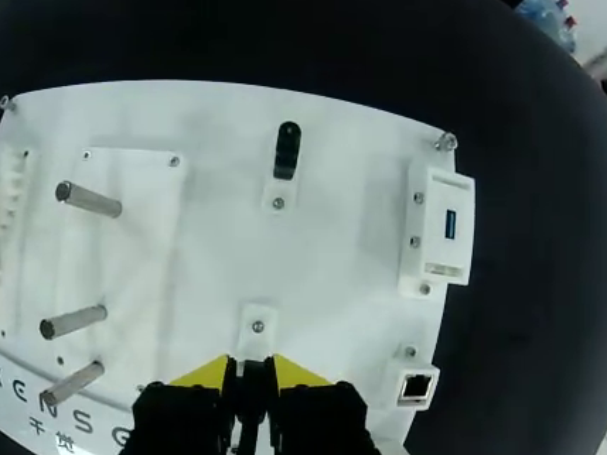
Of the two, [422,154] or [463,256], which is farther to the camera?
[422,154]

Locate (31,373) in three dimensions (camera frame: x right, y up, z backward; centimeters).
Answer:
(-15.7, -8.4, -10.4)

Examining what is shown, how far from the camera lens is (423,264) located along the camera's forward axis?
119 mm

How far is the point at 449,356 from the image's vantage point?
143 millimetres

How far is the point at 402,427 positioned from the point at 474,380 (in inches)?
2.20

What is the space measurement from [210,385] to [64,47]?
238 millimetres

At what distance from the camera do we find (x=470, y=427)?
0.14m

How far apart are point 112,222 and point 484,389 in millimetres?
233

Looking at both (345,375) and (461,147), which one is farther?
(461,147)

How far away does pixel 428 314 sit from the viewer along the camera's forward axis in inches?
5.39

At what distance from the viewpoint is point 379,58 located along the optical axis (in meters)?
0.16

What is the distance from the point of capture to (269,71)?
14.8cm

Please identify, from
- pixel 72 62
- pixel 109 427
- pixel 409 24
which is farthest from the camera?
pixel 409 24

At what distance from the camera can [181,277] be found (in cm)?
12.5

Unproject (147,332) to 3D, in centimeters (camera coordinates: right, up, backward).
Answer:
(-7.0, -4.7, -11.6)

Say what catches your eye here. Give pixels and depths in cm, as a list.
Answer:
- small white block (256, 324): 12.6 cm

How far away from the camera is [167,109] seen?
0.13 metres

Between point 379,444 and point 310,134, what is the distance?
163 millimetres
